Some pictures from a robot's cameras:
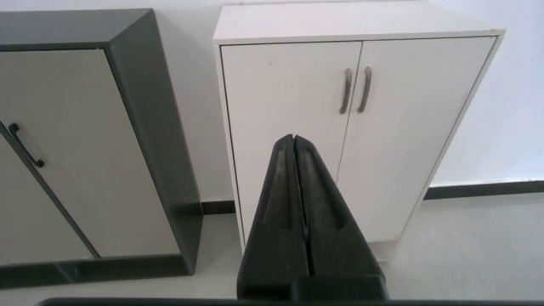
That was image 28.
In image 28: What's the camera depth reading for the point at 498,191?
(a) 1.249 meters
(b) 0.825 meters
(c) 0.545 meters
a
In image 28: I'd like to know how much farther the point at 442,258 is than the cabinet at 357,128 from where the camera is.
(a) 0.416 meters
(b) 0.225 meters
a
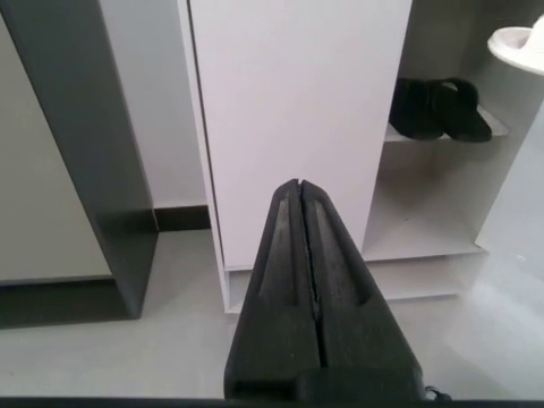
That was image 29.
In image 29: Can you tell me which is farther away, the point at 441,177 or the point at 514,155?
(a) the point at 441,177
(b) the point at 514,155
a
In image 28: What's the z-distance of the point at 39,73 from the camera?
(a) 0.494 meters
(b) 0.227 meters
a
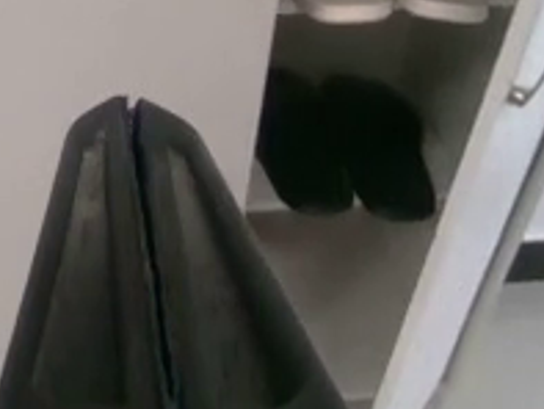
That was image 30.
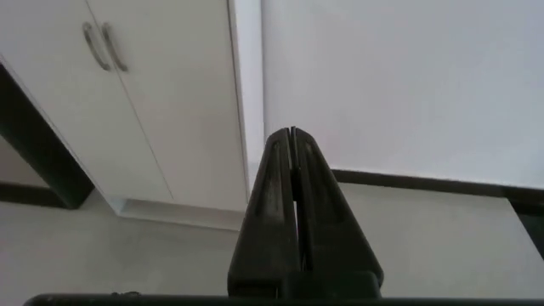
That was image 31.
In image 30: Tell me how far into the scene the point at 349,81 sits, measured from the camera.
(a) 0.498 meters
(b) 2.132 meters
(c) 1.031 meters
c
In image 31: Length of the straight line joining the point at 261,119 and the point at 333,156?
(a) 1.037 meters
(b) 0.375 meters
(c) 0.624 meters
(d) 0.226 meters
b
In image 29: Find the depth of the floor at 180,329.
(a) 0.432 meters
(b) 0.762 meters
b
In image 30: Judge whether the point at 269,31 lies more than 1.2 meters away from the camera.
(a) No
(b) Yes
a
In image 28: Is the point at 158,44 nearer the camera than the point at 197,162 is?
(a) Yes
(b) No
a
